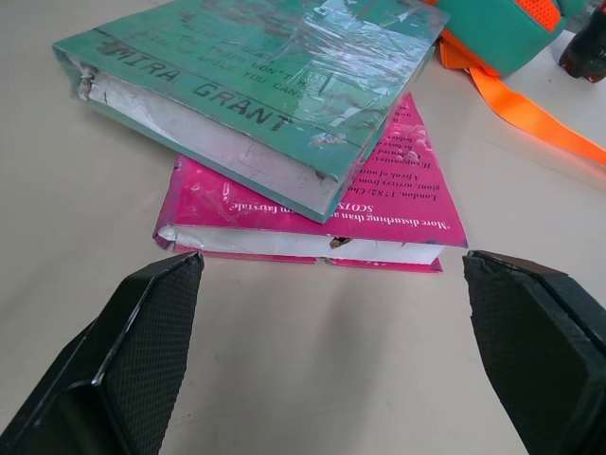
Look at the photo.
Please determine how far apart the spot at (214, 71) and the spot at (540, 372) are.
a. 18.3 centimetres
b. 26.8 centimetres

a

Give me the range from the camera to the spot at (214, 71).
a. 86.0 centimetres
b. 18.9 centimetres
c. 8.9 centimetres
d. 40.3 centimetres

b

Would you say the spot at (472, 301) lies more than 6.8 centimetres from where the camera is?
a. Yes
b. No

a

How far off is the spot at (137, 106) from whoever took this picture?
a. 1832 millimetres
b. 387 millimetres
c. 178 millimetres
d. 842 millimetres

c

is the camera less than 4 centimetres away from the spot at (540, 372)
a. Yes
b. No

b

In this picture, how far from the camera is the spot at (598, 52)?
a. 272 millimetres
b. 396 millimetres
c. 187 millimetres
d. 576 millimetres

b

